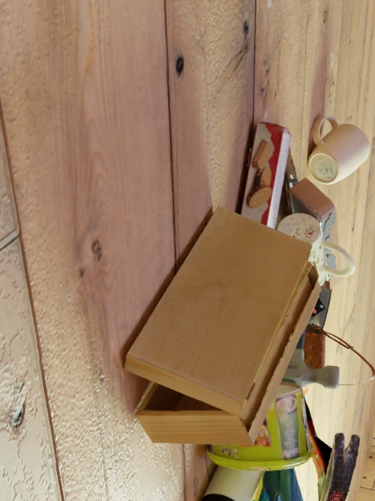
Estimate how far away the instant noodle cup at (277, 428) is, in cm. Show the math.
Edge pixels: (214, 464), (301, 388)
Actual span ≈ 15.5 cm
Span in the image = √((301 - 214)² + (464 - 388)²) = 116 px
Focal length ≈ 760 px
Depth = focal length · actual span / span in the image = 760 · 15.5 / 116 = 101.6 cm
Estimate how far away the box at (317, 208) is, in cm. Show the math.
Edge pixels: (289, 153), (336, 269)
Actual span ≈ 18.9 cm
Span in the image = √((336 - 289)² + (269 - 153)²) = 125 px
Depth = focal length · actual span / span in the image = 760 · 18.9 / 125 = 114.9 cm
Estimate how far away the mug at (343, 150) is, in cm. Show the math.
Edge pixels: (329, 116), (329, 184)
Actual span ≈ 11.9 cm
Span in the image = 184 - 116 = 68 px
Depth = focal length · actual span / span in the image = 760 · 11.9 / 68 = 133.0 cm
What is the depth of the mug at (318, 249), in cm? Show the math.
Edge pixels: (291, 214), (341, 277)
Actual span ≈ 11.2 cm
Span in the image = √((341 - 291)² + (277 - 214)²) = 80 px
Depth = focal length · actual span / span in the image = 760 · 11.2 / 80 = 106.4 cm
